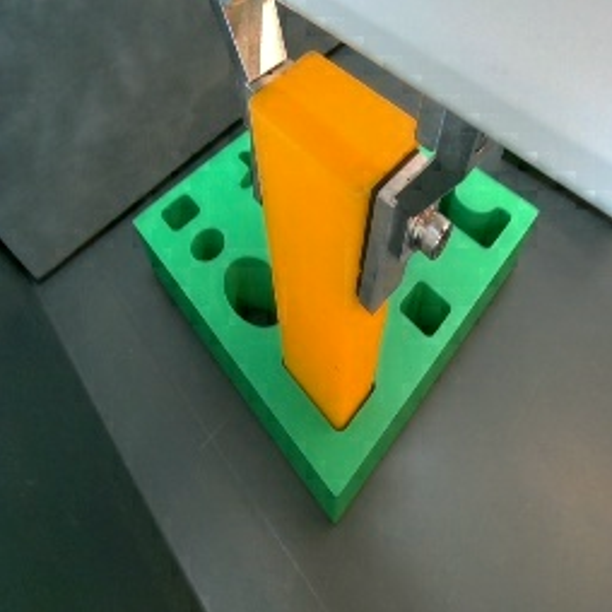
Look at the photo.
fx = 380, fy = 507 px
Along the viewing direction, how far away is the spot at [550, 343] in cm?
29.4
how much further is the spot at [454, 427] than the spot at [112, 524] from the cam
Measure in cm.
5.7
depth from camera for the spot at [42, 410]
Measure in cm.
22.5
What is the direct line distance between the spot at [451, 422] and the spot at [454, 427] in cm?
0.3
